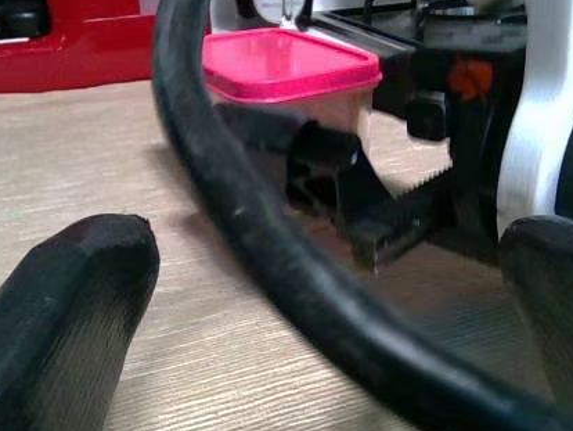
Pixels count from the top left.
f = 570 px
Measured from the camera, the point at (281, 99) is 0.195 m away.
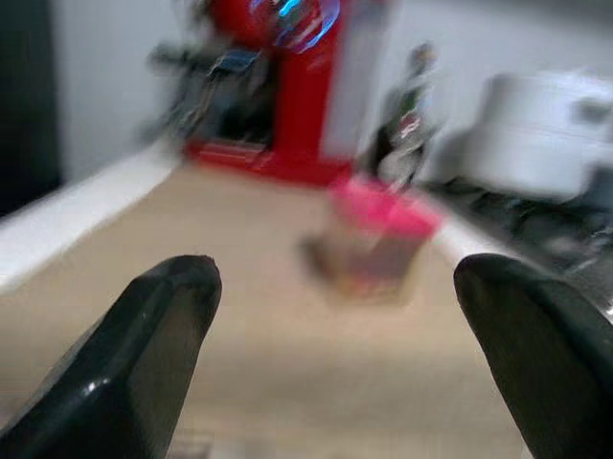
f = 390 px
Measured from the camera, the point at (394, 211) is 0.266 m away.
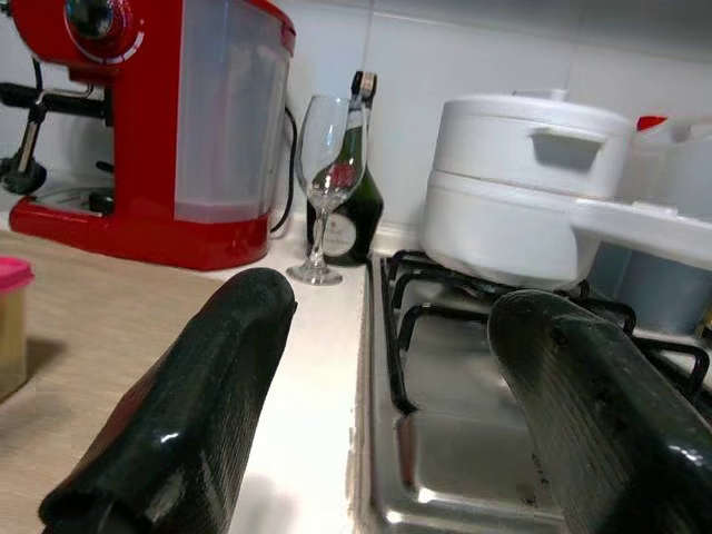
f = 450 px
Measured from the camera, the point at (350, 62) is 0.630 m away.
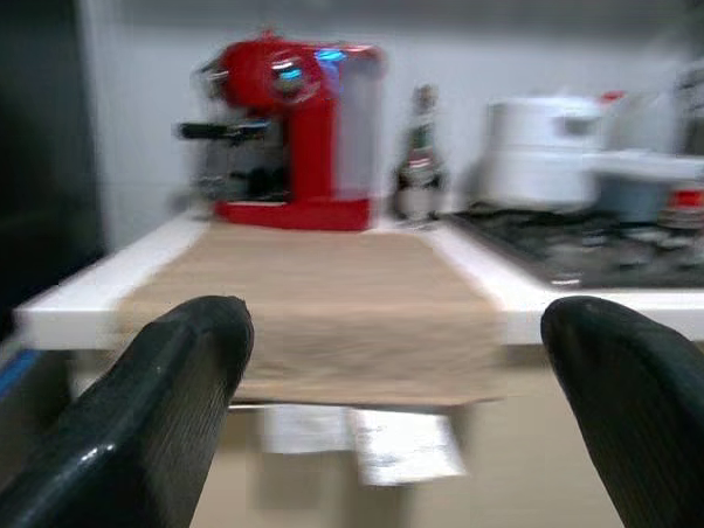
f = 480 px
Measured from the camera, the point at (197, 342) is 0.074 m away.
